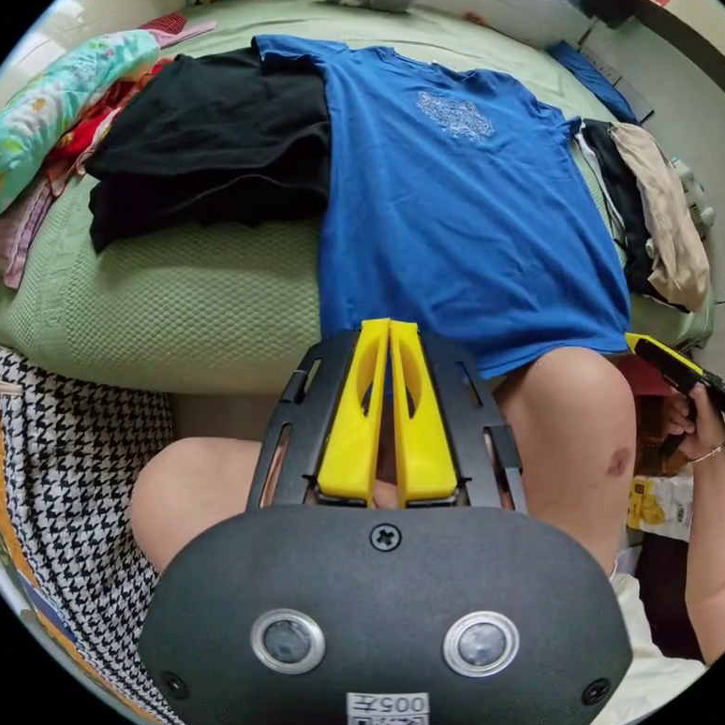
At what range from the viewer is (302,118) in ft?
0.759

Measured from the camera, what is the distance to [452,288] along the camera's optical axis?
31.2cm

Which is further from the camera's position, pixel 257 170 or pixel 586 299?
pixel 586 299

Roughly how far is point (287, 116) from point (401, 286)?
26.9 centimetres

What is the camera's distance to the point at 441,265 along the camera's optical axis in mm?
311

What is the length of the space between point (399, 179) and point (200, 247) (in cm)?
28.2

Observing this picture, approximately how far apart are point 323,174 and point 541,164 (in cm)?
45.1

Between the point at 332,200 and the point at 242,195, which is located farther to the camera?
the point at 332,200

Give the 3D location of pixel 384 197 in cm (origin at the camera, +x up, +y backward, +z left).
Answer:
(22.1, -30.8, -2.6)

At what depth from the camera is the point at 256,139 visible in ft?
0.764

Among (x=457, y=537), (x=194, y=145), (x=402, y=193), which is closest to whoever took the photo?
(x=457, y=537)

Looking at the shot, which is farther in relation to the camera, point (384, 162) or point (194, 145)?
point (384, 162)

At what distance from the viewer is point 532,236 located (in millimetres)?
320

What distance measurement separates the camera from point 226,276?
0.280 m

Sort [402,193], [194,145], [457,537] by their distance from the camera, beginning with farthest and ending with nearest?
[402,193] → [194,145] → [457,537]

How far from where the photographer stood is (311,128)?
0.692ft

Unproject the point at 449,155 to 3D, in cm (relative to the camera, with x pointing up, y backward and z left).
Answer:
(33.0, -32.2, -13.2)

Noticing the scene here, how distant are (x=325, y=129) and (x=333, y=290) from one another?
19.8cm

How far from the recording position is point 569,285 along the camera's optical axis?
32.6 cm

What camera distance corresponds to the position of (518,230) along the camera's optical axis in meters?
0.319

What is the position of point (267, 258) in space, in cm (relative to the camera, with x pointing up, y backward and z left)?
(12.1, -29.0, 11.6)

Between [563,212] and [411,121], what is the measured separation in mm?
318

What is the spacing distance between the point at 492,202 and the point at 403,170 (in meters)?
0.145
